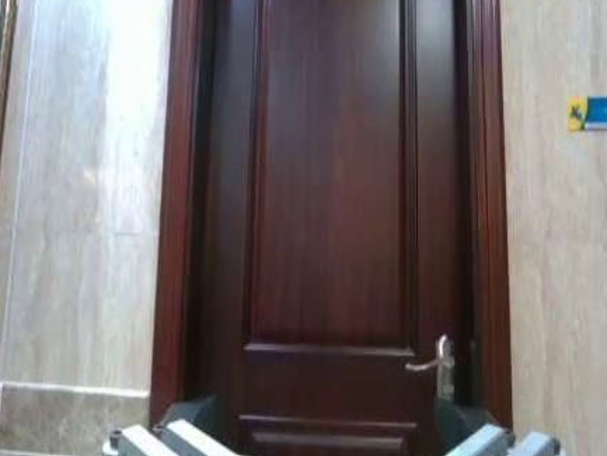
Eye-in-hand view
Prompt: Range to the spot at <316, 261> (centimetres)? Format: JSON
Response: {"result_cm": 115.2}

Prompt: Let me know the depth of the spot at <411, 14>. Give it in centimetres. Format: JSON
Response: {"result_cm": 125.3}

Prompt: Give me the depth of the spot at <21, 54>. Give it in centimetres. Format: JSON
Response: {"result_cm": 116.6}

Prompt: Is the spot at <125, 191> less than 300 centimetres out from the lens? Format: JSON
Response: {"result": true}

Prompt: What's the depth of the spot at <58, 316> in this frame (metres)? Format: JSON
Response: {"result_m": 1.067}

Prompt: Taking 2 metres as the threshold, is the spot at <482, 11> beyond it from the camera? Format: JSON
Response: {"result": false}

